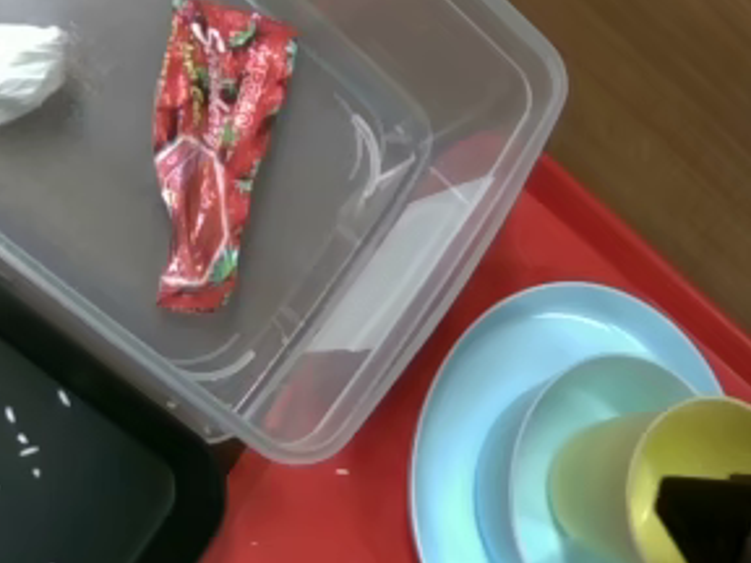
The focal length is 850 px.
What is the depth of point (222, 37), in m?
0.362
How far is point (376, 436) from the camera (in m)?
0.365
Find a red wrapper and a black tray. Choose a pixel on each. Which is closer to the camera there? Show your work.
Red wrapper: pixel (225, 69), depth ≈ 36.1 cm
Black tray: pixel (116, 514), depth ≈ 31.9 cm
Comparison: 31.9 < 36.1
Closer: black tray
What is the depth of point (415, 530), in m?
0.355
